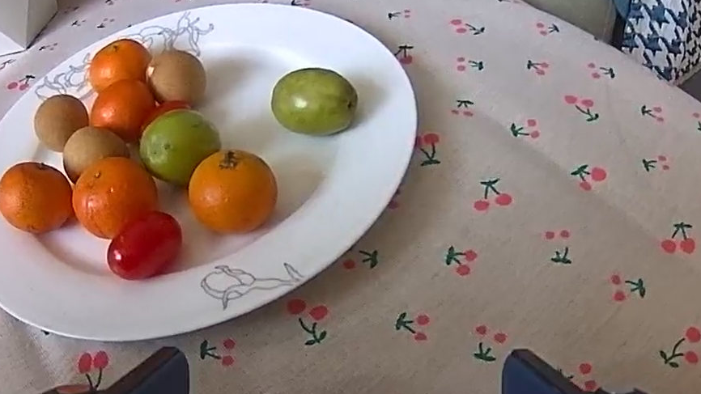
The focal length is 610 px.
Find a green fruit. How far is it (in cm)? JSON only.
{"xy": [314, 101], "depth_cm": 23.0}
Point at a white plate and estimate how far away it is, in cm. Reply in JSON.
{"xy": [53, 280], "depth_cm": 20.4}
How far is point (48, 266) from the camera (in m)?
0.210
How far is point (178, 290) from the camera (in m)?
0.196
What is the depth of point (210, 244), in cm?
21.3
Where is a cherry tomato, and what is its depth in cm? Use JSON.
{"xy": [148, 243], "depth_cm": 19.7}
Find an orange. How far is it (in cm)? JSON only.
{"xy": [233, 185], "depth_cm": 20.3}
